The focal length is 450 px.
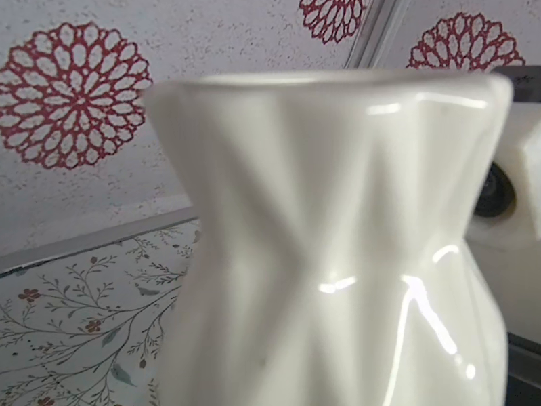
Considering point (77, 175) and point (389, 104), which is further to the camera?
point (77, 175)

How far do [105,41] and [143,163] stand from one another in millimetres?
168

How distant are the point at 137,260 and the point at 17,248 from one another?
13.0 centimetres

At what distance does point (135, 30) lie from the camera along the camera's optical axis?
1.704 ft

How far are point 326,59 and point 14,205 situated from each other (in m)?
0.47

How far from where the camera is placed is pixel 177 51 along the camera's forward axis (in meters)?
0.57

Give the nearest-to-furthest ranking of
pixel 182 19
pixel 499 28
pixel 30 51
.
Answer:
pixel 30 51 → pixel 182 19 → pixel 499 28

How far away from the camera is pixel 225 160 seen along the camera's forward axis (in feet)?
0.19

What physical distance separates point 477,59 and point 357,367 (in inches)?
27.79

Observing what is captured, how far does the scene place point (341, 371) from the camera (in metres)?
0.06

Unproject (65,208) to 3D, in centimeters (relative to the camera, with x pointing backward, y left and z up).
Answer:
(-59.8, 24.1, -0.7)

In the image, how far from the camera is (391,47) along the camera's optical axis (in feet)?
2.50

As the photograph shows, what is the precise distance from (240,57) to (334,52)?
196 mm

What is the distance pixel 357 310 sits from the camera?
58mm

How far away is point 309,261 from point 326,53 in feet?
2.40

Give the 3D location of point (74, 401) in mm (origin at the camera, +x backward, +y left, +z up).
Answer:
(-455, 178, -175)

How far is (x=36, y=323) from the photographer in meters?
0.51

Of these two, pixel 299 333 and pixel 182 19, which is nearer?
pixel 299 333

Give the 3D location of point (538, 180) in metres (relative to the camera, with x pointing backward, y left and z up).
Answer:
(-0.096, -0.062, 0.005)

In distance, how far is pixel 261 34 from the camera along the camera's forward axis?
0.63 meters

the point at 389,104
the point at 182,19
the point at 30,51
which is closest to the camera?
the point at 389,104

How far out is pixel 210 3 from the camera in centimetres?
55.8

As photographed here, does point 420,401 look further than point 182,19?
No
